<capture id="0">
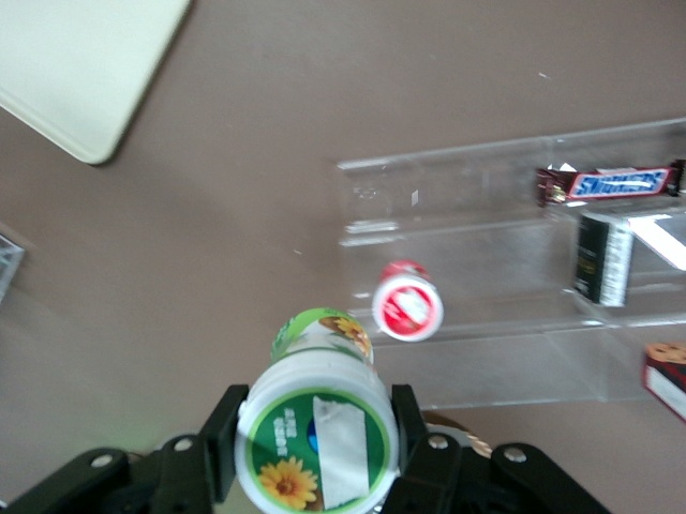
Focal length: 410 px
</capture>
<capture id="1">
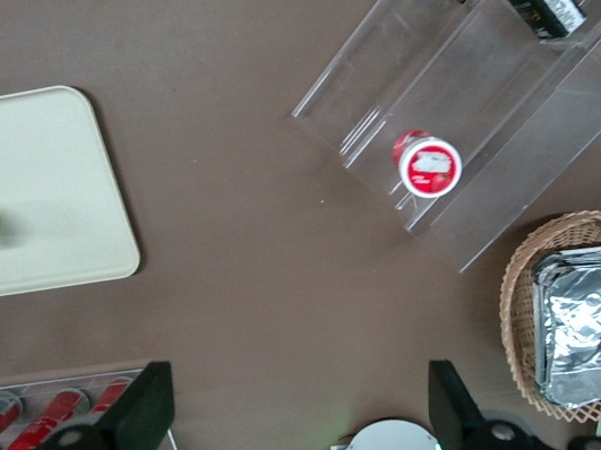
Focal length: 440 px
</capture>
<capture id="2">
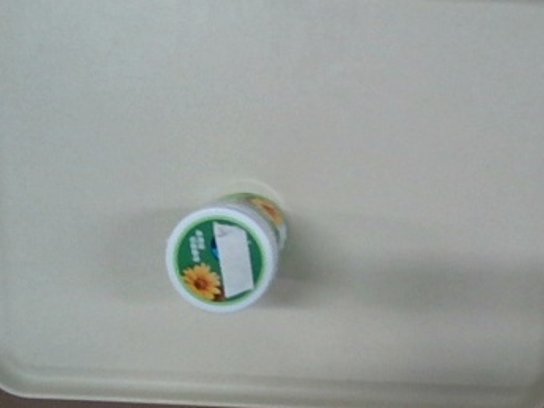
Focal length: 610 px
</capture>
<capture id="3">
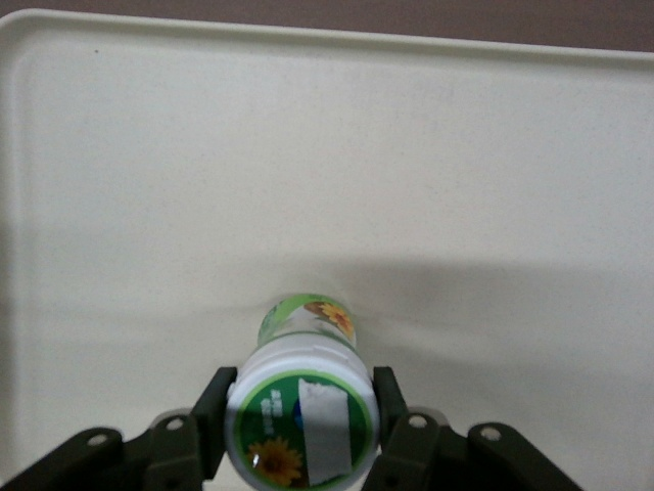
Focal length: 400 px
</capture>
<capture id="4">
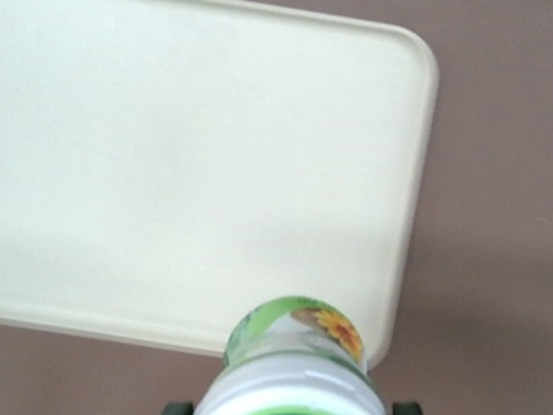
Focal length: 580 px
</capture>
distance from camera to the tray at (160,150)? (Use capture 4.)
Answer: 44.4 cm.
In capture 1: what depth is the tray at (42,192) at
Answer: 60.9 cm.
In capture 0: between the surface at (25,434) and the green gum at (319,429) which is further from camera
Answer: The surface at (25,434).
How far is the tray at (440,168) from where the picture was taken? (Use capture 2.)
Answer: 36.8 cm.
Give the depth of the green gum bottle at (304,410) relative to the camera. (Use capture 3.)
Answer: 12.9 cm.
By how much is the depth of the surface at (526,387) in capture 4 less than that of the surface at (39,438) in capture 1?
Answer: 15.4 cm.
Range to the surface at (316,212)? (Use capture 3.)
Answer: 20.4 cm.
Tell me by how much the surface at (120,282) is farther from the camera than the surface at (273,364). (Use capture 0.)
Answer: 41.3 cm.
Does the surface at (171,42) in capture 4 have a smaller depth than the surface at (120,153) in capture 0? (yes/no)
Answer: Yes.
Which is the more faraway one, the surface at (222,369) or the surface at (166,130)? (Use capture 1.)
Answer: The surface at (222,369).
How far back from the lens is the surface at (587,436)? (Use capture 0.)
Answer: 53.3 cm.
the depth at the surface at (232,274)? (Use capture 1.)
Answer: 63.3 cm.
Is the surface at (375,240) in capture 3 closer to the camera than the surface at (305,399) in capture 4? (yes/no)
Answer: No.
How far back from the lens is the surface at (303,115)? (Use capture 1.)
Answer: 54.8 cm.
